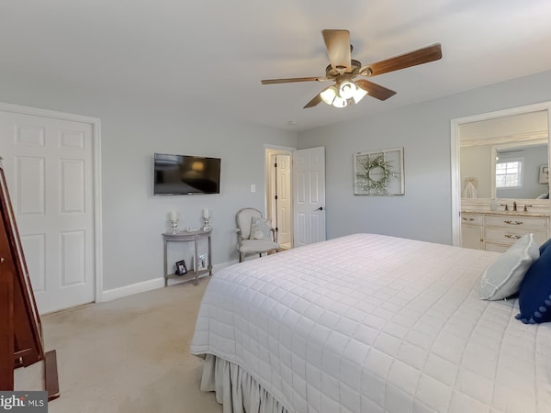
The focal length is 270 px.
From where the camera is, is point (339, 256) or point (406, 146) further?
point (406, 146)

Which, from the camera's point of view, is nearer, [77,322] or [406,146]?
[77,322]

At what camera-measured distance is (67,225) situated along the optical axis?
285cm

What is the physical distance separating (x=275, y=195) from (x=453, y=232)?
374 centimetres

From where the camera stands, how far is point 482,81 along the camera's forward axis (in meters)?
2.90

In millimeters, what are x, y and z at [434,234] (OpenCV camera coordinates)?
(2089, 366, 3512)

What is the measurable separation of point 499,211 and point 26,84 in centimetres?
609

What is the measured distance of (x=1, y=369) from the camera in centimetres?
136

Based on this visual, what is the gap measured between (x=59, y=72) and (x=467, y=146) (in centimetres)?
563

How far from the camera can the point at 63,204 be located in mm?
2835

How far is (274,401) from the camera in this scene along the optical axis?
122cm

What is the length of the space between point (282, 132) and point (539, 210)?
4.05 metres

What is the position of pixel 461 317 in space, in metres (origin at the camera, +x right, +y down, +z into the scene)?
(0.73, 0.43, 1.05)

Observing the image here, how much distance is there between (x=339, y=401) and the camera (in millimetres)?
930

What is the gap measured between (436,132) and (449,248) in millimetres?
1862

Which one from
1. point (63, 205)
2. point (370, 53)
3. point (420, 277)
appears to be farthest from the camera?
point (63, 205)

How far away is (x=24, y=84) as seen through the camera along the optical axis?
2.57 metres

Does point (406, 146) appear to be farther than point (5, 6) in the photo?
Yes

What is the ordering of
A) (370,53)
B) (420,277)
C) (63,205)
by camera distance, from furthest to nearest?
(63,205) > (370,53) > (420,277)

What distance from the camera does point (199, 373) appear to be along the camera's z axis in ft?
6.05

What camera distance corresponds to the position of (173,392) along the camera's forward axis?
167 cm

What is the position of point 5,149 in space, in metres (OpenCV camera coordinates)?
(-2.53, -0.54, 2.49)

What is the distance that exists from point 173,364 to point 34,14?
2521 mm
